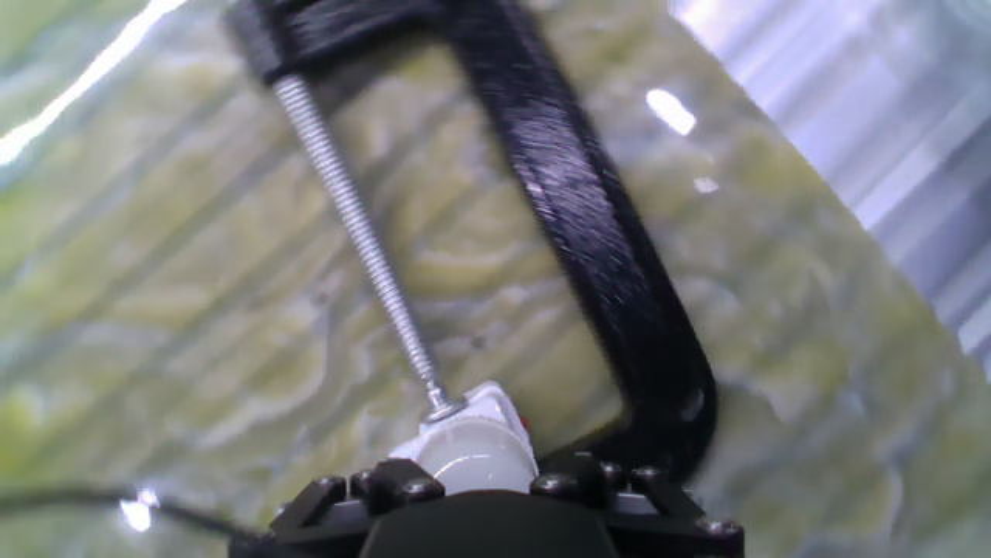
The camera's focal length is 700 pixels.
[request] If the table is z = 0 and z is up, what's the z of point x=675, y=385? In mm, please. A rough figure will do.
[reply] 15
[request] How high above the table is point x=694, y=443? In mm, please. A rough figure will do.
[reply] 16
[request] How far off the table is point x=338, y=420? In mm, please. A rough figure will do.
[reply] 0
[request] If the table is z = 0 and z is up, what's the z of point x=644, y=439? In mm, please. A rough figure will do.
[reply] 16
